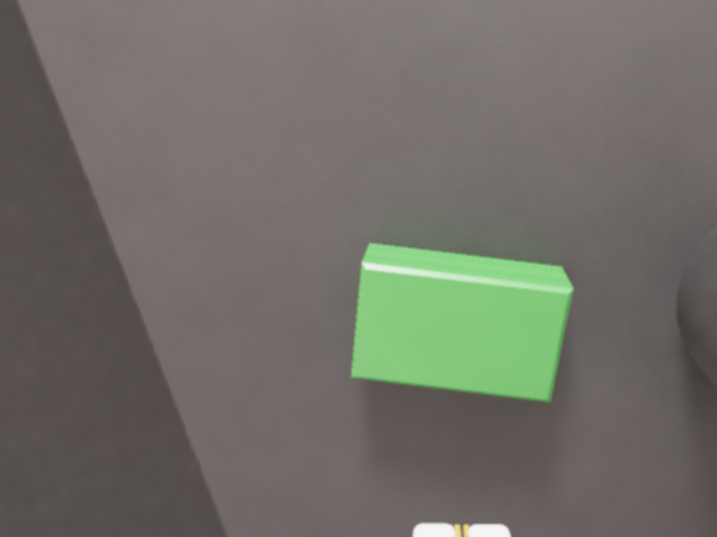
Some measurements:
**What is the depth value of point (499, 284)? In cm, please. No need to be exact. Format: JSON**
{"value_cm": 19}

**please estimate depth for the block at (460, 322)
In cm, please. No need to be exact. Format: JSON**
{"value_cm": 20}

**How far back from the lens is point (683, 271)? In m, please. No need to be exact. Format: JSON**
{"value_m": 0.21}

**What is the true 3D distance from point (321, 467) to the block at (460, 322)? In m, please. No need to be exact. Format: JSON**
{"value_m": 0.08}

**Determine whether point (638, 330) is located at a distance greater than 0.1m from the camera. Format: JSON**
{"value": true}

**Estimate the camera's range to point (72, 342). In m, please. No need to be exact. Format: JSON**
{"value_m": 1.29}

